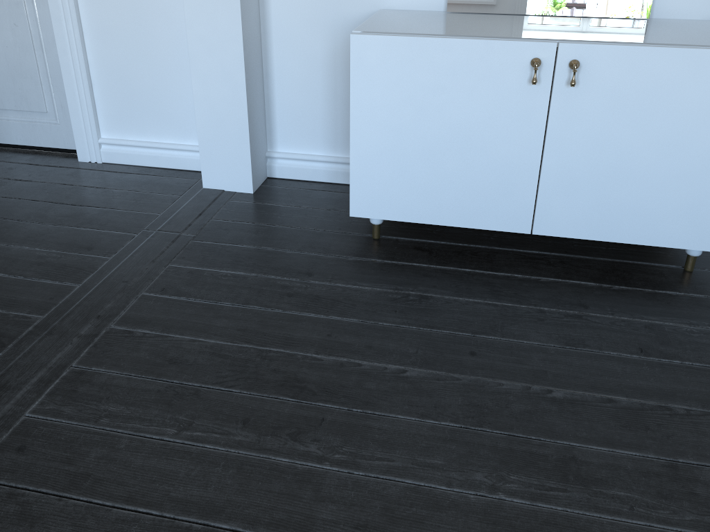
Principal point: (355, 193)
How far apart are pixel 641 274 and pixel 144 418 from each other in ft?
5.06

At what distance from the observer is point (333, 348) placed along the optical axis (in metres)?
1.63

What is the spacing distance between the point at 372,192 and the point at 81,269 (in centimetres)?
98

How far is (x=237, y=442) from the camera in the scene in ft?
4.37

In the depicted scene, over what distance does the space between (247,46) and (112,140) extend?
2.93 feet

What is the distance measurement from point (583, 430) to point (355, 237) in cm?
104

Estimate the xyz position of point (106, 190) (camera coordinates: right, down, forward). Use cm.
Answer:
(-104, -1, 256)

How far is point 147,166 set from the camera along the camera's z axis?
2808 millimetres

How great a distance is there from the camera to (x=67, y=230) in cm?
223

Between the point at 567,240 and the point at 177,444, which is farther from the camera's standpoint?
the point at 567,240

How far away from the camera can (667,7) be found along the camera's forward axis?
2.13 metres

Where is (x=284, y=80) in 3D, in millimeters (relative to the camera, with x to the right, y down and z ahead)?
(-291, -469, 2526)

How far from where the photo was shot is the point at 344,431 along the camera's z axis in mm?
1361

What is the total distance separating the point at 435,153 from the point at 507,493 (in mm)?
1016

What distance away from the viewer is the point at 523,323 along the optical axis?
68.2 inches

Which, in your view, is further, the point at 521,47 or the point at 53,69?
the point at 53,69

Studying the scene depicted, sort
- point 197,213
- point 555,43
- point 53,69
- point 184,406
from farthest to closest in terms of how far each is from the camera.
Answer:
point 53,69 → point 197,213 → point 555,43 → point 184,406

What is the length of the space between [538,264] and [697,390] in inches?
25.1

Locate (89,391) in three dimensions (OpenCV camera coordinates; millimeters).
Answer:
(-639, 479, 1472)

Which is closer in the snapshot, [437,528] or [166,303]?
[437,528]

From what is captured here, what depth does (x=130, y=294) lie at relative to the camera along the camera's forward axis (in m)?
1.85

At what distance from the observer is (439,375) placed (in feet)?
5.03

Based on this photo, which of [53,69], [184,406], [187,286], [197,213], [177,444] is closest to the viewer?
[177,444]
